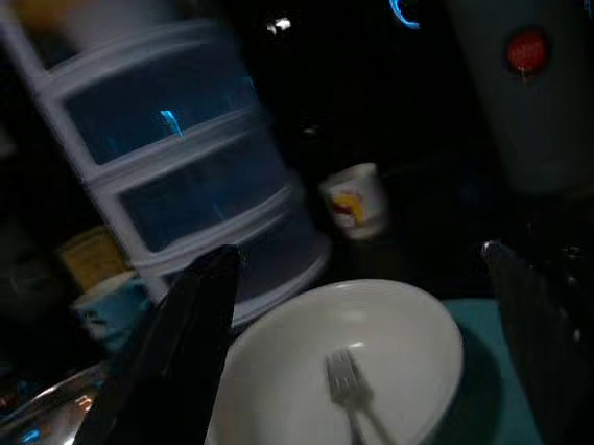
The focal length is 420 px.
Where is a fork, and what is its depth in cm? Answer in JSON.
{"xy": [349, 388], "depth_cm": 28.2}
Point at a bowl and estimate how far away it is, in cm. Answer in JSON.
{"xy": [402, 337], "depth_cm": 28.9}
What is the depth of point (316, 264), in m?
0.514
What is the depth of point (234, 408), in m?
0.260
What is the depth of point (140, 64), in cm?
41.5
